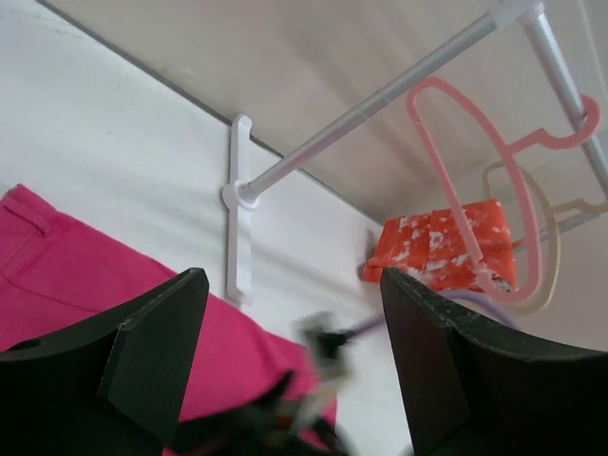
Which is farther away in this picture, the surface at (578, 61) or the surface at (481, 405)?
Looks like the surface at (578, 61).
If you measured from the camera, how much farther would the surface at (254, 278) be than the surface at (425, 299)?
Something like 46.1 cm.
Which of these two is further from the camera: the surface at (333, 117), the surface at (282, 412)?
the surface at (333, 117)
